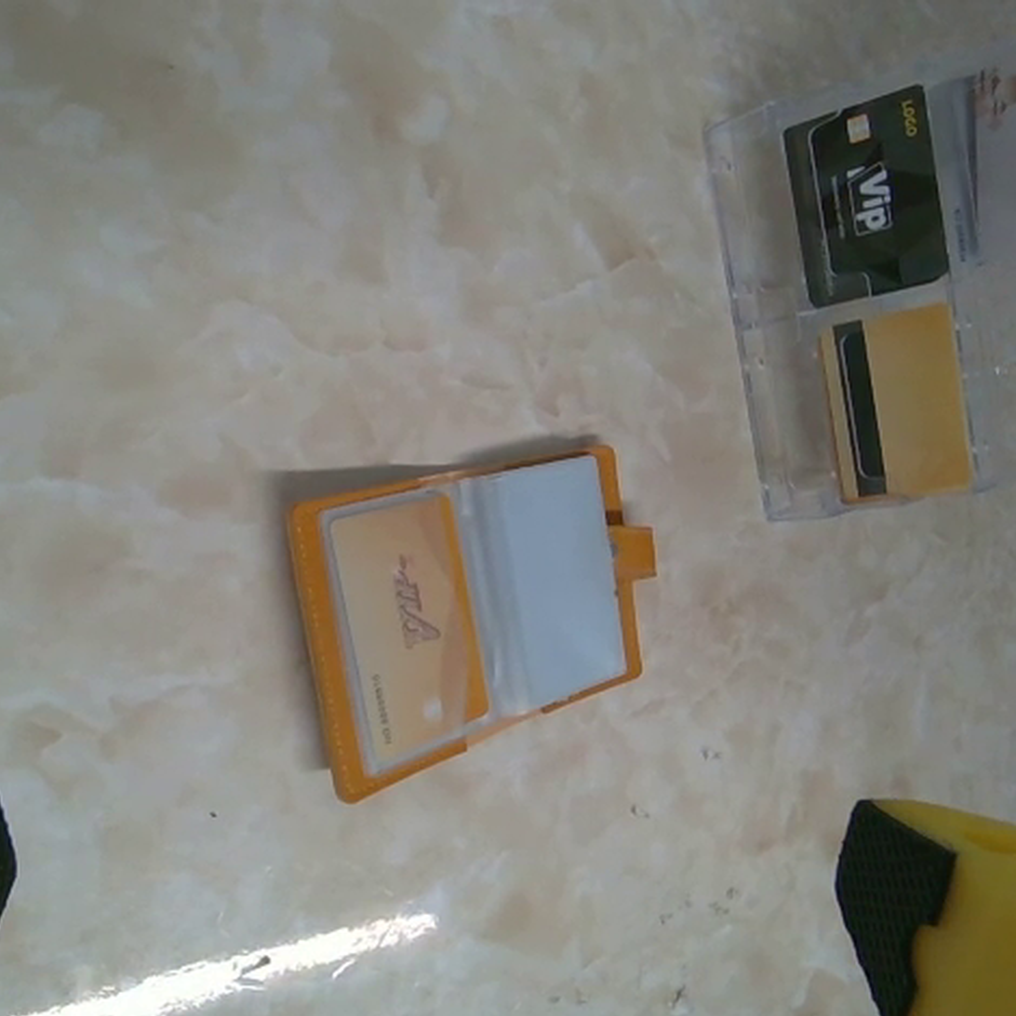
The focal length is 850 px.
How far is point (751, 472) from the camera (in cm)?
42.8
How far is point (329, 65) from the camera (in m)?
0.31
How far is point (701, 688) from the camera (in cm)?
40.5
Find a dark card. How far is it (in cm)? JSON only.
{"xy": [861, 167], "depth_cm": 39.0}
